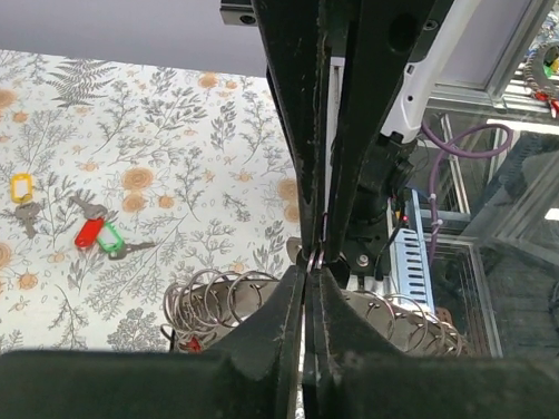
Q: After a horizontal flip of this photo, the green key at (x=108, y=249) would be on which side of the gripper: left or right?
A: Right
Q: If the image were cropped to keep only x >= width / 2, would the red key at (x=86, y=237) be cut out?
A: Yes
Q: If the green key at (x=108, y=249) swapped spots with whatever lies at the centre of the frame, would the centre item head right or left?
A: Left
